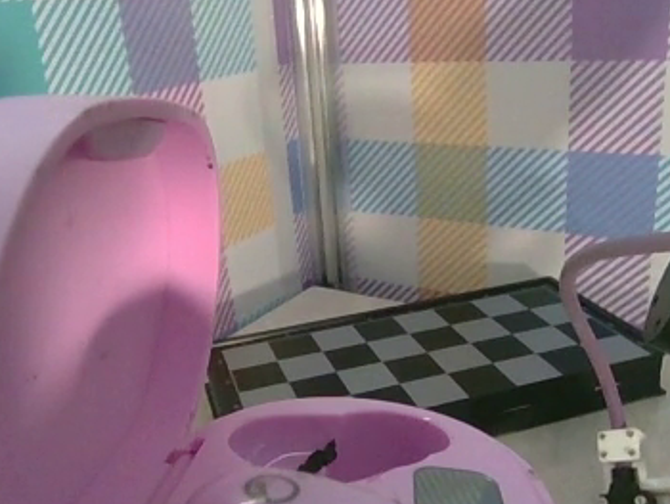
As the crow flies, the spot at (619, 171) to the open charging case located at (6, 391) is 749 millimetres.
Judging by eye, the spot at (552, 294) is 725 millimetres from the camera.
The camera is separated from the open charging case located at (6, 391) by 61 millimetres.
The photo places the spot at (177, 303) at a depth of 93 millimetres.
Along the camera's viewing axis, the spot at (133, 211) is 82 millimetres out.
